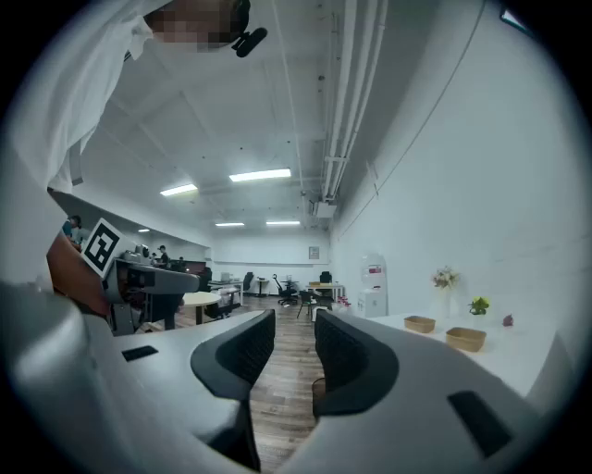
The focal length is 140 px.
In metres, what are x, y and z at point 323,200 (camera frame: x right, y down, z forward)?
(0.682, -1.014, 3.498)

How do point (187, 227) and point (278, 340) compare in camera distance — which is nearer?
point (278, 340)

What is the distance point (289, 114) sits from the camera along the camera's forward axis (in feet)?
6.592

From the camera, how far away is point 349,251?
3.202 m

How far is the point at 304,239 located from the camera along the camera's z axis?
618.9 centimetres

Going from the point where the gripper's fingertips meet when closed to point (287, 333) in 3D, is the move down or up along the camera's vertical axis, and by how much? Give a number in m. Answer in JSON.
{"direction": "down", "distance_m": 1.601}

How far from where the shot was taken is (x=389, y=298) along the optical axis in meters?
1.395

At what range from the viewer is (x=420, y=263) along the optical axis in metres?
0.963

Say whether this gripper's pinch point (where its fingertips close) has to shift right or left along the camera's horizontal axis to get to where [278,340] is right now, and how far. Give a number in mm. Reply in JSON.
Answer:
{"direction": "left", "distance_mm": 280}

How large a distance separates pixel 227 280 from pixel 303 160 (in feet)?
12.288

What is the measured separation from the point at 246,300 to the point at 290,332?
3034mm

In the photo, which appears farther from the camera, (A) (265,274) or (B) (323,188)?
(A) (265,274)

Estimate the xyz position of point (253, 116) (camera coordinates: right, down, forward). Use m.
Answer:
(-0.795, -2.271, 1.998)

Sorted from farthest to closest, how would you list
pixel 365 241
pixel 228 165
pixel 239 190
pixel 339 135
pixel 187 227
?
pixel 187 227
pixel 239 190
pixel 228 165
pixel 365 241
pixel 339 135

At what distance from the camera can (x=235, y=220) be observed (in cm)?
580.9

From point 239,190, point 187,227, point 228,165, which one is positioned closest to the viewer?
point 228,165

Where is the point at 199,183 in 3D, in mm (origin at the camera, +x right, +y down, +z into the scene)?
(-3060, -1744, 3651)

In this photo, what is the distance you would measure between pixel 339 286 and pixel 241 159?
13.364ft

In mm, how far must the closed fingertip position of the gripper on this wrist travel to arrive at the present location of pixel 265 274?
6177

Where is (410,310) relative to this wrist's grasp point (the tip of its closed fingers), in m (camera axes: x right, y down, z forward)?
(1.080, 0.622, 0.906)

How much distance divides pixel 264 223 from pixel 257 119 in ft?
14.245

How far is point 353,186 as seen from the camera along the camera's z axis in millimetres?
2770

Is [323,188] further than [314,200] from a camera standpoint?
No

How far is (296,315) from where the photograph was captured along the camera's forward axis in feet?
10.816

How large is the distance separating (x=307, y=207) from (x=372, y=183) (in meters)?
2.923

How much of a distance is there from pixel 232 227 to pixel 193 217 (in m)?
1.872

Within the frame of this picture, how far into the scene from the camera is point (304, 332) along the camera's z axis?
7.291 ft
